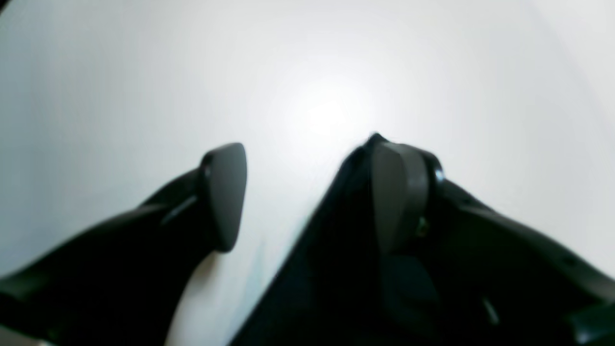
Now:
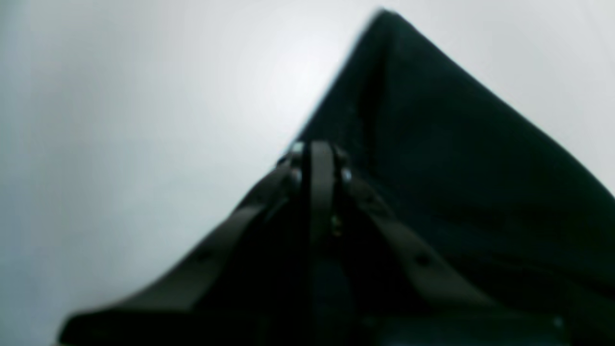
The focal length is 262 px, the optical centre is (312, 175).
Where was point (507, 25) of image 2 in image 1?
[497, 139]
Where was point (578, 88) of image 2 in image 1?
[572, 194]
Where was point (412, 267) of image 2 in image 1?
on the gripper
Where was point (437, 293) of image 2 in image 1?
on the gripper
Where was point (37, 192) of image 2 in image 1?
hidden
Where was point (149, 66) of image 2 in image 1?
hidden
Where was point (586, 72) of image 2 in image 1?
[579, 178]
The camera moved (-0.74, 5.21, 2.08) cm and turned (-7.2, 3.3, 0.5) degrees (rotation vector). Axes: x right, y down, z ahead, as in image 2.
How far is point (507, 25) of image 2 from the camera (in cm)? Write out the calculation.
Match in image 1: (497, 139)
Lens distortion: small
Without the rotation = (497, 139) rotated by (7.2, -3.3, -0.5) degrees = (479, 105)
Parallax in y = 105 − 25 = 80 px
Pixels from centre = 105 − 175 = -70 px
Depth = (focal length × move down − pixels from centre × move ahead) / parallax = (262 × 5.21 − (-70) × 2.08) / 80 = (1365.02 − (-145.6)) / 80 = 1510.62 / 80 = 18.9 cm
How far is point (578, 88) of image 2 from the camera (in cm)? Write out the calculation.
Match in image 1: (572, 194)
Lens distortion: small
Without the rotation = (572, 194) rotated by (7.2, -3.3, -0.5) degrees = (544, 159)
Parallax in y = 159 − 88 = 71 px
Pixels from centre = 159 − 175 = -16 px
Depth = (focal length × move down − pixels from centre × move ahead) / parallax = (262 × 5.21 − (-16) × 2.08) / 71 = (1365.02 − (-33.28)) / 71 = 1398.3 / 71 = 19.7 cm
